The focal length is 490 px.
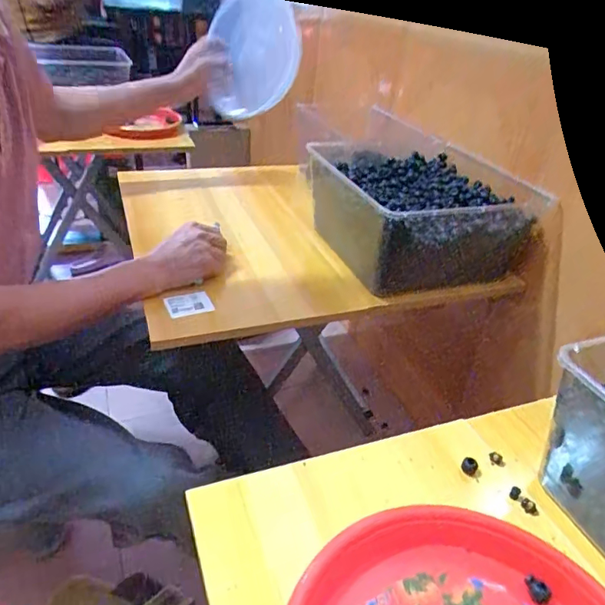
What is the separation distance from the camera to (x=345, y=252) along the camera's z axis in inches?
33.44

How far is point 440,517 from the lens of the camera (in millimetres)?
396

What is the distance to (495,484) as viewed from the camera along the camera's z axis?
1.551ft

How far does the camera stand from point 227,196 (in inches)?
44.98

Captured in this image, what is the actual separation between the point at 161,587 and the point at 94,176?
1282 millimetres

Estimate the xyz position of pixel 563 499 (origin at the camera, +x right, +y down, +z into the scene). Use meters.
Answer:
(0.233, 0.176, 0.440)

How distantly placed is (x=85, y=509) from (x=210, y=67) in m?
0.970

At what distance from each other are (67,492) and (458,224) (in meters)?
0.636

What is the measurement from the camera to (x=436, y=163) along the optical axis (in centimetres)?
94.3

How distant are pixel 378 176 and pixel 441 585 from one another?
68.9cm

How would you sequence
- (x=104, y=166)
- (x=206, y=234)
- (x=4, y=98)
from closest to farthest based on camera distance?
(x=4, y=98) < (x=206, y=234) < (x=104, y=166)

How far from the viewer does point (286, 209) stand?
1.210 meters

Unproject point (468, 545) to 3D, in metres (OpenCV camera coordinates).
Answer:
(0.133, 0.195, 0.395)

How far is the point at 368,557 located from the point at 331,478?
96 millimetres

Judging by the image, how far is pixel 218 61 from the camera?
1.125 m

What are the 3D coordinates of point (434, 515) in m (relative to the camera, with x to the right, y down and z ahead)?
(0.107, 0.171, 0.397)

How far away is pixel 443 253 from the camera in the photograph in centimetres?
73.5

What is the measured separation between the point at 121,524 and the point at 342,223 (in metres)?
0.552

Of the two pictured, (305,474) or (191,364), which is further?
(191,364)

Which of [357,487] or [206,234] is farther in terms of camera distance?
[206,234]

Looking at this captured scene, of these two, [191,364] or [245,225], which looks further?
[245,225]

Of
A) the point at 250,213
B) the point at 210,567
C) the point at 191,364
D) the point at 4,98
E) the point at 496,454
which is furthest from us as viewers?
the point at 250,213

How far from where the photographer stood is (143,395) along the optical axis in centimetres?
88.2
